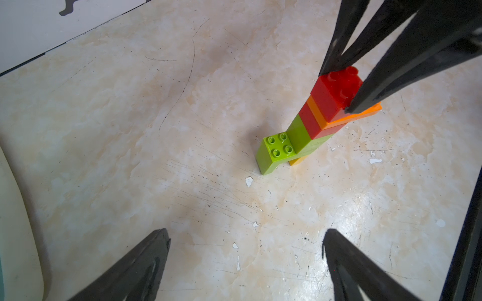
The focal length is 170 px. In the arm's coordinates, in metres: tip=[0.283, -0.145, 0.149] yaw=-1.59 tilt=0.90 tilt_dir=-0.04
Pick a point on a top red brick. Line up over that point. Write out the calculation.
Top red brick: at (333, 91)
Going straight down, the gripper lands at: (241, 231)
Error right in the image ≈ 0.071 m
Error up in the image ≈ 0.095 m
Image right, in the arm's axes = (cos(yaw), sin(yaw)) = (cos(-1.59), sin(-1.59)) = (-0.019, -1.000)
Image up, in the arm's axes = (-sin(yaw), cos(yaw)) = (1.000, -0.019)
Move = error right × image right + error up × image up = 0.071 × (-0.019, -1.000) + 0.095 × (1.000, -0.019) = (0.094, -0.073) m
Goal = tip + move = (0.283, -0.145) + (0.094, -0.073) = (0.377, -0.218) m
Length of the move = √(0.094² + (-0.073)²) = 0.119 m
Lined up already (within 0.02 m)? 0.119 ≥ 0.02, so no
